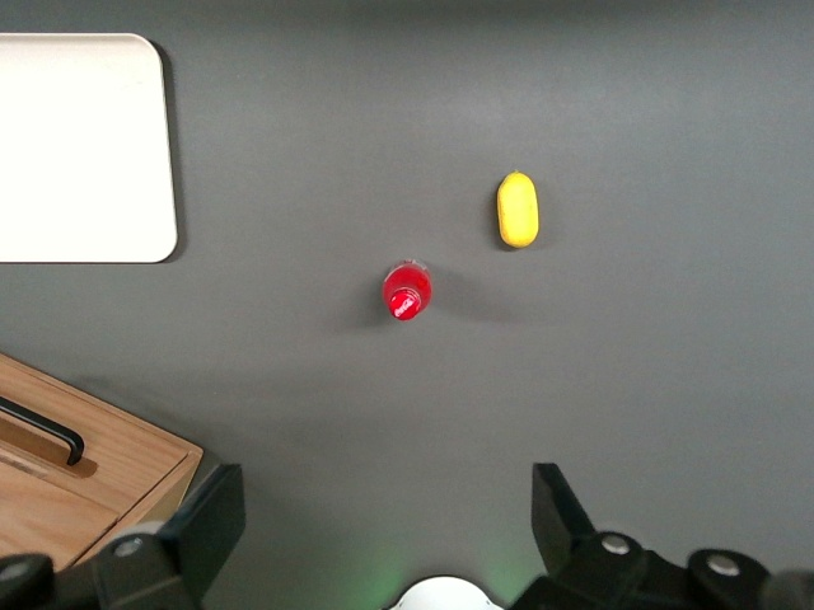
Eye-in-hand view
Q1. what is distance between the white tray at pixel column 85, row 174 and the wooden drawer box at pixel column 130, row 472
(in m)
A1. About 0.366 m

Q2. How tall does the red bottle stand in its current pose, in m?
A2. About 0.144 m

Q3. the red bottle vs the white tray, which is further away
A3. The white tray

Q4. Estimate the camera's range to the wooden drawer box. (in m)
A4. About 0.570 m

